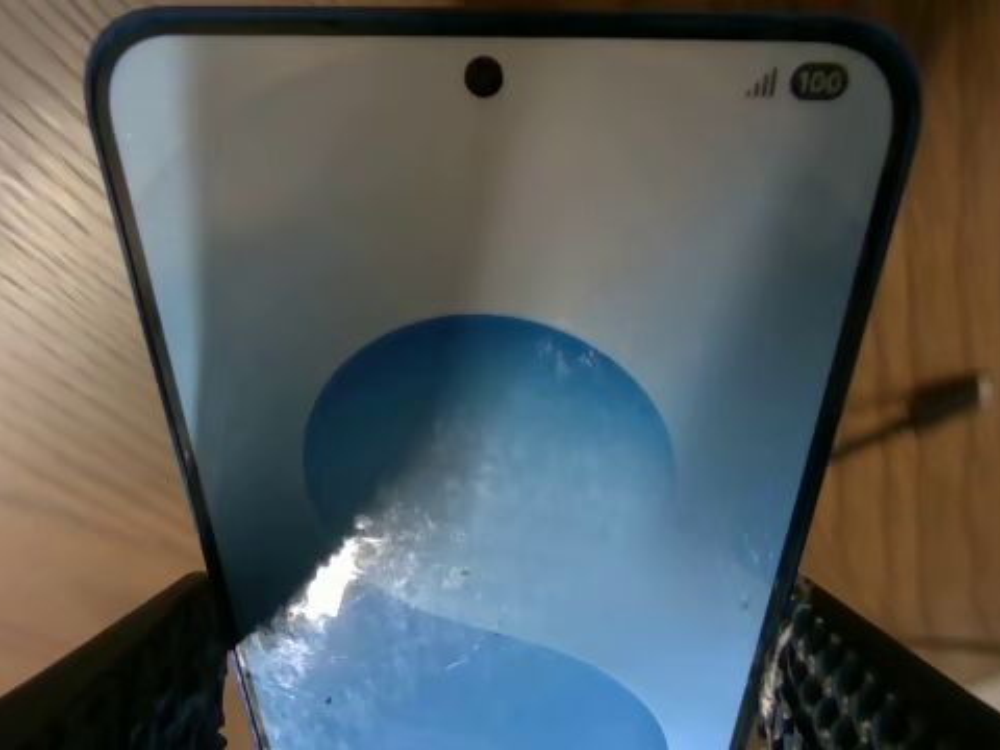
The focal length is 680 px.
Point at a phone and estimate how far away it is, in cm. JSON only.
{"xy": [505, 232], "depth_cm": 6.4}
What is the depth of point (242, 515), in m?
0.081
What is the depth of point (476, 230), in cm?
6.4
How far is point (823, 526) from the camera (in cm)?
27.0
